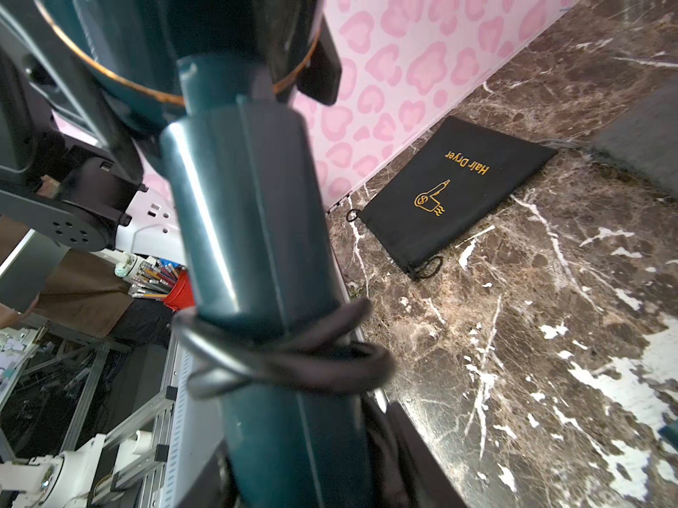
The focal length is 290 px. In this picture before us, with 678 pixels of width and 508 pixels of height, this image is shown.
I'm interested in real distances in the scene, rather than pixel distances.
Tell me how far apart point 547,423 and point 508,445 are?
41 millimetres

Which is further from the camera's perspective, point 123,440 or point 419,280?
point 123,440

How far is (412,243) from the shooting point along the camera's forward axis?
0.463 meters

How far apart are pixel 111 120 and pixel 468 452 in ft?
1.271

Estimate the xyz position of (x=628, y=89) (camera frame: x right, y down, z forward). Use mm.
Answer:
(377, -201, 406)

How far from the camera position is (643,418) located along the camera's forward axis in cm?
26.1

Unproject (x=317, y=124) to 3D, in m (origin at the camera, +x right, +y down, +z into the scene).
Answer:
(-0.049, -0.261, 0.615)

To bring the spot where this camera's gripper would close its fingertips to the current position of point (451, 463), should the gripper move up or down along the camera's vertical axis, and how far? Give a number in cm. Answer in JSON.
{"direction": "down", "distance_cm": 16.0}

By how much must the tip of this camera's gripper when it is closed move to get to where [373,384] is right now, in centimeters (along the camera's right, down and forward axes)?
(1.4, -2.7, -3.9)

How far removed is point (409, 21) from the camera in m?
0.547

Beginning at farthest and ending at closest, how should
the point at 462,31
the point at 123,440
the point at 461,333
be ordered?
1. the point at 123,440
2. the point at 462,31
3. the point at 461,333

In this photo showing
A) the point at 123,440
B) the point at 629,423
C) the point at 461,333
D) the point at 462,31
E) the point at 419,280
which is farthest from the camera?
the point at 123,440

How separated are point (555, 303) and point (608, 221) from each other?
0.106 meters

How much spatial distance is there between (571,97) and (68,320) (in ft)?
5.164

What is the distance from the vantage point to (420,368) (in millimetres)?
381

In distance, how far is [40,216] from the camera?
25.1 centimetres

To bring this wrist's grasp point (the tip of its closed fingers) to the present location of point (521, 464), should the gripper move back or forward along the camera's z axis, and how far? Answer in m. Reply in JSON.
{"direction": "forward", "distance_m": 0.193}

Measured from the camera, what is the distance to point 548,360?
31.4 cm

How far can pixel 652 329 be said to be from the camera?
284 mm

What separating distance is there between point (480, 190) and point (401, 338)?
239mm

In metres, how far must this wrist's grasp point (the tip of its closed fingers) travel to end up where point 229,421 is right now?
0.045

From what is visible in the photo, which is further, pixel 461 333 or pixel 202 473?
pixel 461 333

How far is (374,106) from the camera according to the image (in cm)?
62.4

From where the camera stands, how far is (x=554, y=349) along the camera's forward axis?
12.45 inches

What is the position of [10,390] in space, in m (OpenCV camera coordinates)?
(-2.592, 1.002, 2.032)

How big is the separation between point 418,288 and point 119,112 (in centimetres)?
41.7
